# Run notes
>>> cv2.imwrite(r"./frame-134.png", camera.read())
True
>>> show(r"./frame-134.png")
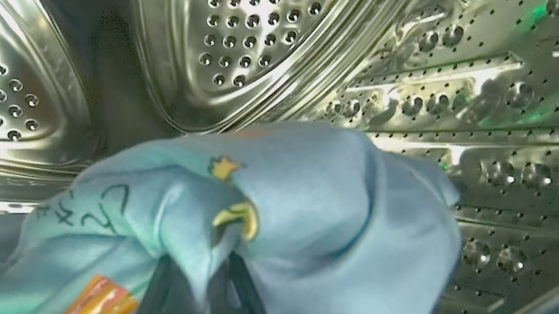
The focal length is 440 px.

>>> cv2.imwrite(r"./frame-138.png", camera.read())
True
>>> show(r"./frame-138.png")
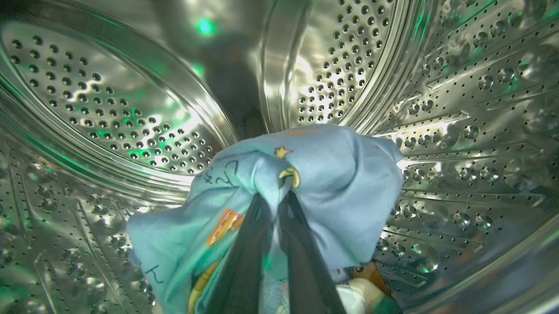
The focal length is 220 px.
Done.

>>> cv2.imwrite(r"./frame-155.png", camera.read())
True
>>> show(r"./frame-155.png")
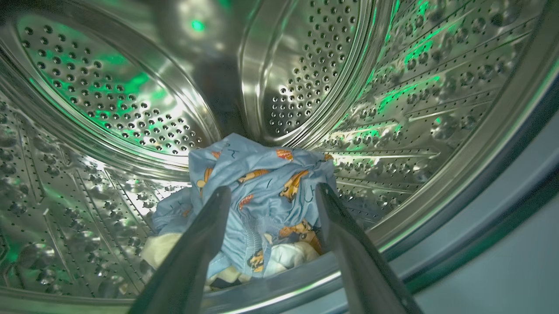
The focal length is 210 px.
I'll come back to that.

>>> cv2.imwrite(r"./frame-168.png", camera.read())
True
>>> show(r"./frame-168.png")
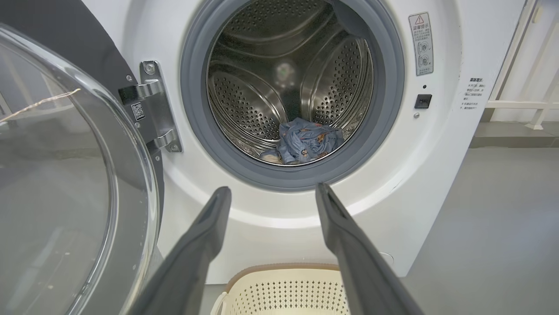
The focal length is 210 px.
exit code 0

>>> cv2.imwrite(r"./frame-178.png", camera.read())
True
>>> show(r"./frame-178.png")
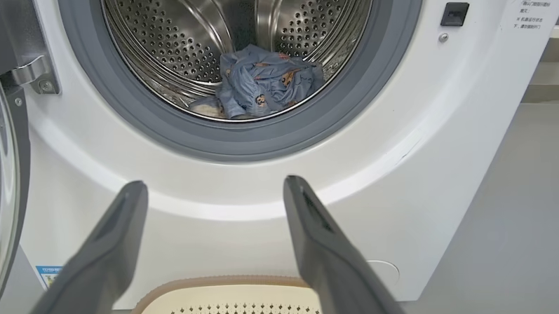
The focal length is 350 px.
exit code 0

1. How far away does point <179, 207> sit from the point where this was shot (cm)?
43.0 cm
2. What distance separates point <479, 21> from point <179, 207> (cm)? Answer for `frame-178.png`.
38.2 cm
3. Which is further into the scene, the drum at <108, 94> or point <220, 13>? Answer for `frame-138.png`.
the drum at <108, 94>
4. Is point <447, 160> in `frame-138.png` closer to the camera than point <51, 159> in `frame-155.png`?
yes
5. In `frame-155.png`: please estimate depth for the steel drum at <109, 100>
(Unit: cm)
32.1 cm
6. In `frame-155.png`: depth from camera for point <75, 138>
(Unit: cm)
31.0 cm
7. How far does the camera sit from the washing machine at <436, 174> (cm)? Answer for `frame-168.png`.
38.0 cm
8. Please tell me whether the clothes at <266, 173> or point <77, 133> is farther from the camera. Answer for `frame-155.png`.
point <77, 133>
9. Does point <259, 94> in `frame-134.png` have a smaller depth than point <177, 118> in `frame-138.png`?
no
